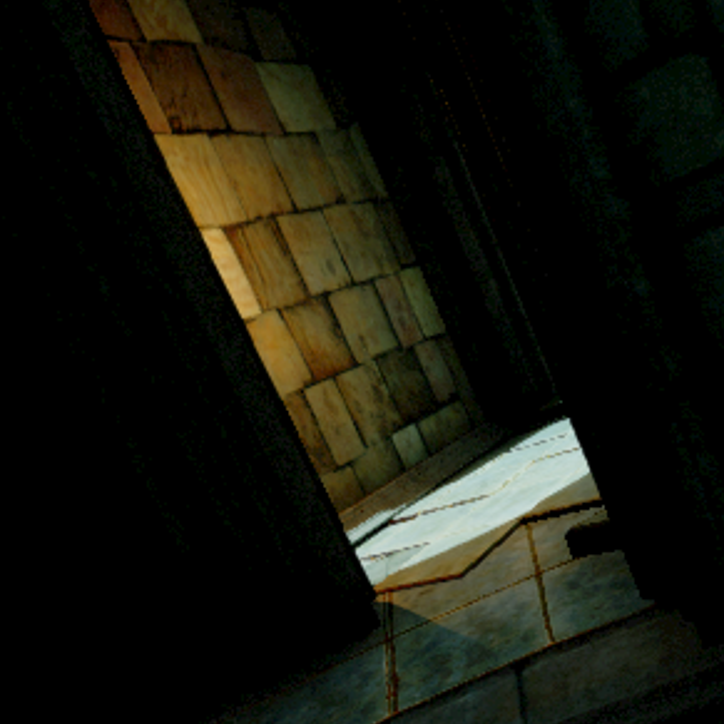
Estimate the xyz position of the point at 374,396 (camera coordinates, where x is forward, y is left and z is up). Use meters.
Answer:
(7.78, -0.18, -0.37)

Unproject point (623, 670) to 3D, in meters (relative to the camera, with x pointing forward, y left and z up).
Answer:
(2.52, -0.90, -1.07)

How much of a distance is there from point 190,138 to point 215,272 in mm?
2805

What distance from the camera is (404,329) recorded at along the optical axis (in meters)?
8.41

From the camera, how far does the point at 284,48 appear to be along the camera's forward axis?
8.51 metres

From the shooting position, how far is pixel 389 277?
8502mm

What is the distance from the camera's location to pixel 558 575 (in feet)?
12.3

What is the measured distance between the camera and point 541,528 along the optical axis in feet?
15.4

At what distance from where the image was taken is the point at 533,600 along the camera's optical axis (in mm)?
3566

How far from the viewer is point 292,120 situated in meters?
8.25

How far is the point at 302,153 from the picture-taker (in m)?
8.20

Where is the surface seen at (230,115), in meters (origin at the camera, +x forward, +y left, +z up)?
(7.70, 1.02, 2.04)

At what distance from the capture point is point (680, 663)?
2.38 metres

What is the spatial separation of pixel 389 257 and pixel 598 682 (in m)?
6.47
